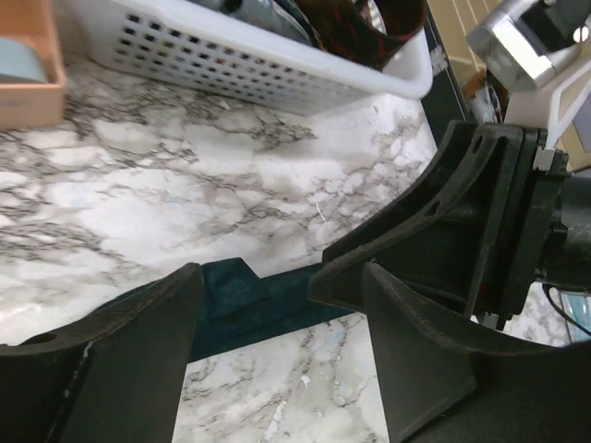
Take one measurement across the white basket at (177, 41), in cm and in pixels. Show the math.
Real size ≈ 22.9 cm
Edges: (88, 37), (431, 82)
Apparent size = √((431 - 88)² + (82 - 37)²) = 346 px
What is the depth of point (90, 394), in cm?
7.0
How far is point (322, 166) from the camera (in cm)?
33.5
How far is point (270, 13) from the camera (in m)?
0.236
